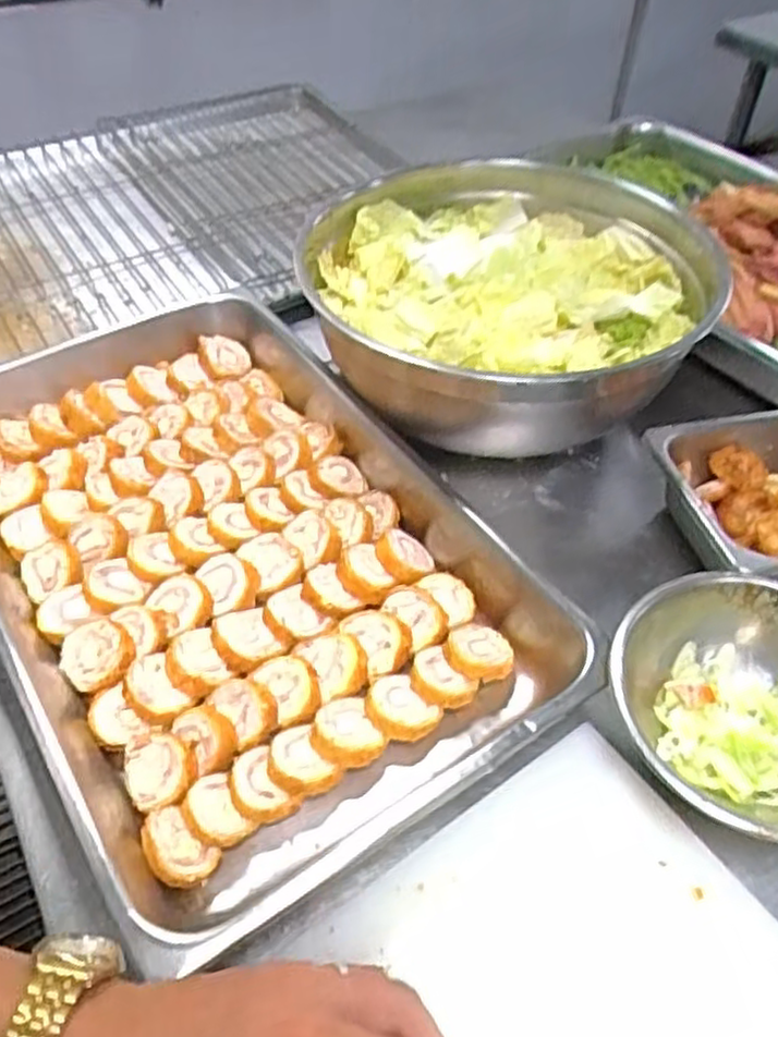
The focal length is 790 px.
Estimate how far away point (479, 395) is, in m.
0.649
